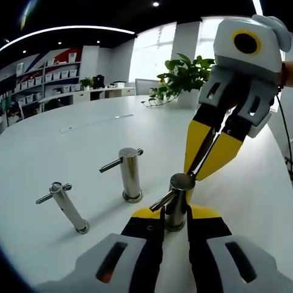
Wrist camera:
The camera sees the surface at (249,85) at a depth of 92 millimetres.
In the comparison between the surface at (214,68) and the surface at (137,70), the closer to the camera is the surface at (214,68).
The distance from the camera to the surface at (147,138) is 315 millimetres.
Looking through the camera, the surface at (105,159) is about 232 millimetres away.
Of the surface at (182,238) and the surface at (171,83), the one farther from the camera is the surface at (171,83).
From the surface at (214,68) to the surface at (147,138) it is 225 millimetres.
